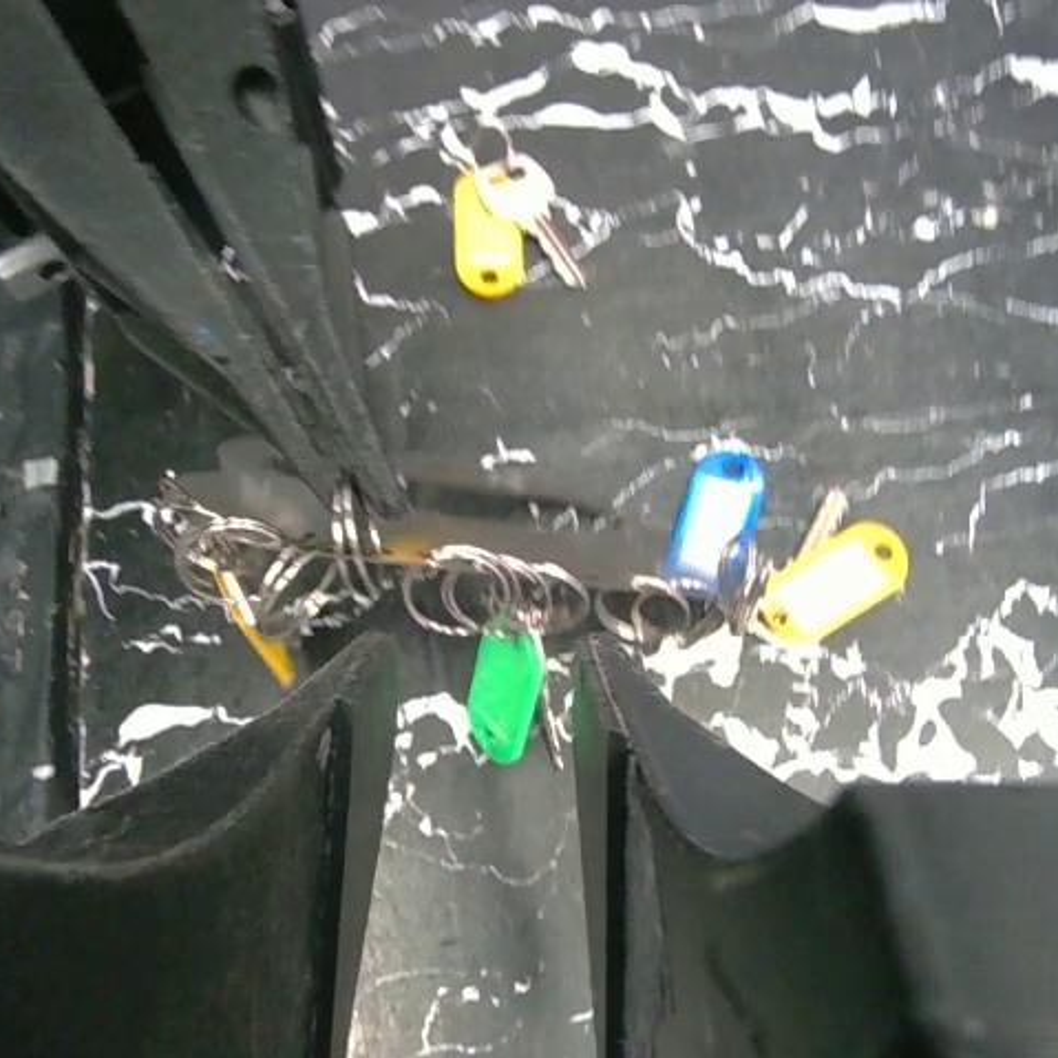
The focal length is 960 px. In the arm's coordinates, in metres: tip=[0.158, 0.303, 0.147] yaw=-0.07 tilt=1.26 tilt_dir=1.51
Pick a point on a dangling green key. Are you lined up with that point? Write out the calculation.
Dangling green key: at (502, 690)
Spot straight below the gripper: (505, 773)
Gap right in the picture: about 0.000 m
Gap up in the picture: about 0.020 m
Picture right, in the arm's axes = (cos(yaw), sin(yaw)) = (cos(-0.07), sin(-0.07)) = (0.998, -0.070)
Picture up, in the arm's axes = (-sin(yaw), cos(yaw)) = (0.070, 0.998)
Move = gap right * picture right + gap up * picture up = 0.000 * (0.998, -0.070) + 0.020 * (0.070, 0.998) = (0.001, 0.020) m
New position = tip + move = (0.158, 0.303) + (0.001, 0.020) = (0.159, 0.323) m
Distance to move = sqrt(0.001^2 + 0.020^2) = 0.02002 m
Lined up (within 0.02 m)? 0.02002 >= 0.02, so no
